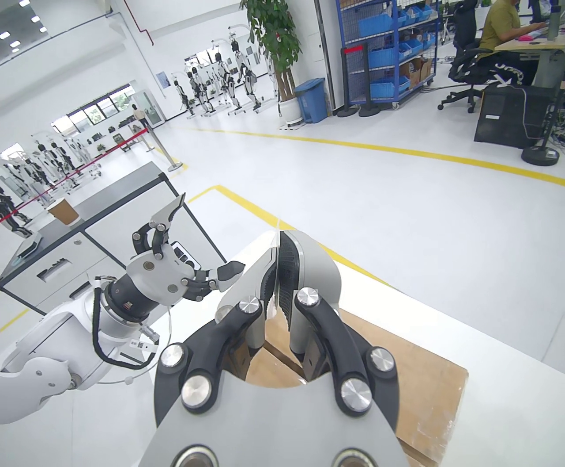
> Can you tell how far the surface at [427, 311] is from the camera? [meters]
0.47
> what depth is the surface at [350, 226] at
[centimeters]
158
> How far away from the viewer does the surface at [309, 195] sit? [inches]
78
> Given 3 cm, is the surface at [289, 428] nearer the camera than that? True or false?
false
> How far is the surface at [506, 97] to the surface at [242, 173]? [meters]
2.58
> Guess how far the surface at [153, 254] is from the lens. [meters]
0.26
